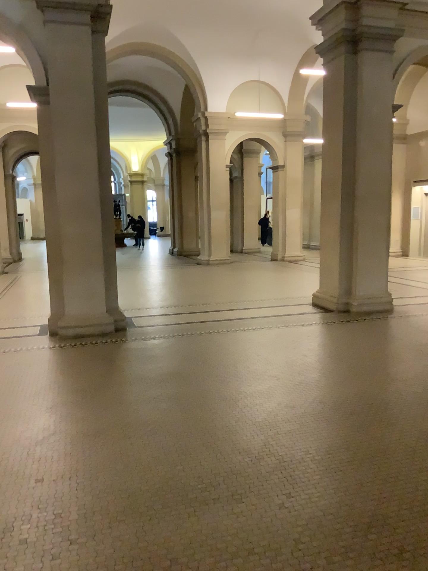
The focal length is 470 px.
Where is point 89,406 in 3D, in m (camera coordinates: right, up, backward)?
(-1.01, -1.04, -3.87)

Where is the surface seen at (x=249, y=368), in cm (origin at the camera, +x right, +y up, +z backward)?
(37, -89, -473)

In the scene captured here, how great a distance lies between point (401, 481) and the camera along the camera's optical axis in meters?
2.70

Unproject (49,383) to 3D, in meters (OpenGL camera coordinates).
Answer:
(-1.53, -0.97, -4.40)

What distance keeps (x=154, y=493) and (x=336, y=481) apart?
1.04 m

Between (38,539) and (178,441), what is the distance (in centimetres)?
115

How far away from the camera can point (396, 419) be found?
349 centimetres

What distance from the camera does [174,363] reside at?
4.91m

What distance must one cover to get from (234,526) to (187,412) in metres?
1.41

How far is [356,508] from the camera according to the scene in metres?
2.47

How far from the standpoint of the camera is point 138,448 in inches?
124

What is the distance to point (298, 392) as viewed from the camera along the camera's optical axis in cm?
407

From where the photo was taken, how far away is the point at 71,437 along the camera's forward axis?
10.9 feet

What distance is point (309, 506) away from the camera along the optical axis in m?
2.49

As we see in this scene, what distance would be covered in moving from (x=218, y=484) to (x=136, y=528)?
556mm

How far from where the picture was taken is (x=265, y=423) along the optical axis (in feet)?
11.4
